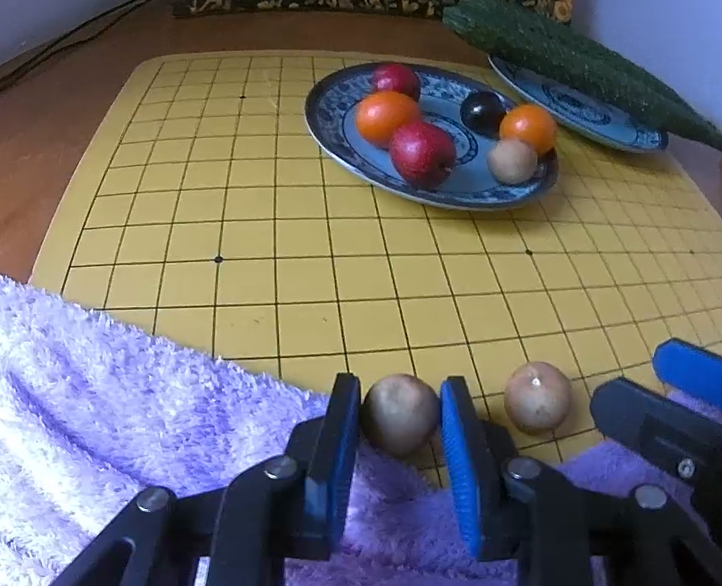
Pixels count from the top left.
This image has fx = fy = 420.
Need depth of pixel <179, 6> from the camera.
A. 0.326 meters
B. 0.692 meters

A

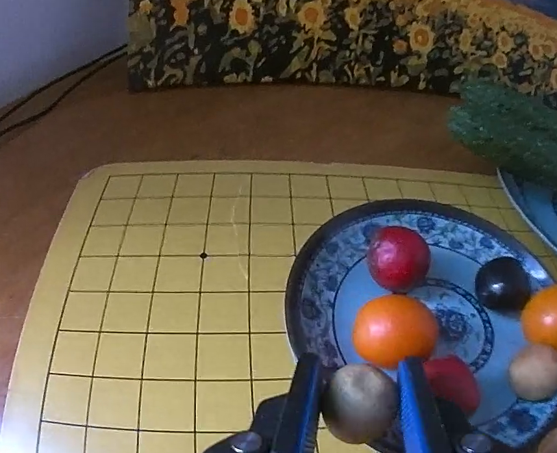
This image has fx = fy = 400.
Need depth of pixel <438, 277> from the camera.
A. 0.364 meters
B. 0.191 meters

B

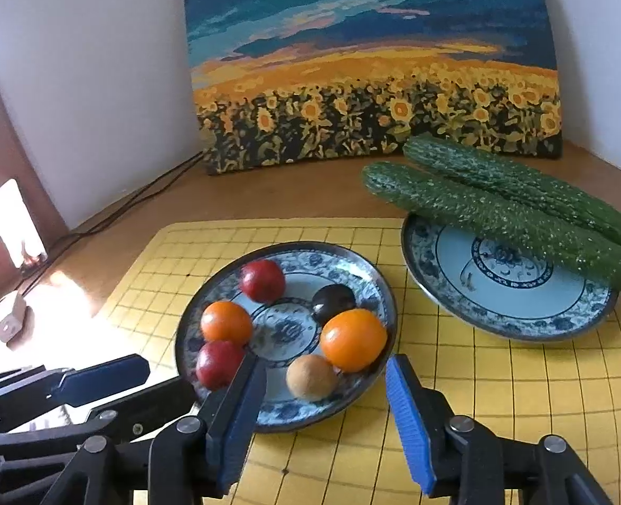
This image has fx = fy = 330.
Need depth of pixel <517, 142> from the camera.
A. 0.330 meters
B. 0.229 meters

A

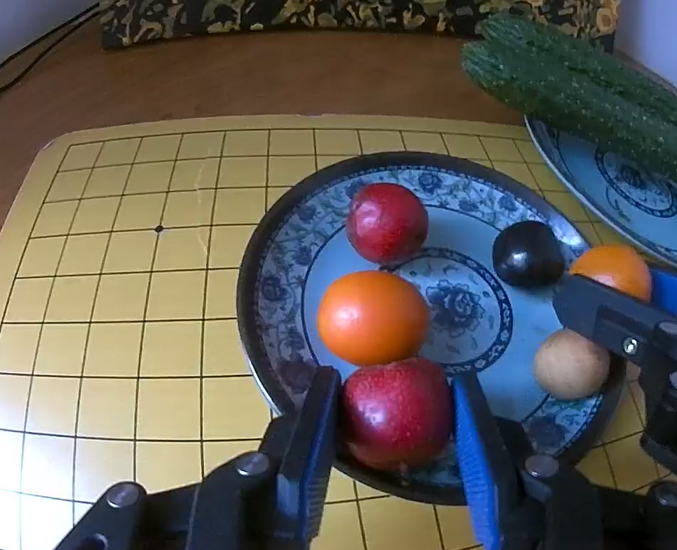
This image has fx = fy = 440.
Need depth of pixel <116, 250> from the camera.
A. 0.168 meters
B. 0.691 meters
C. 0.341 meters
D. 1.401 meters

A

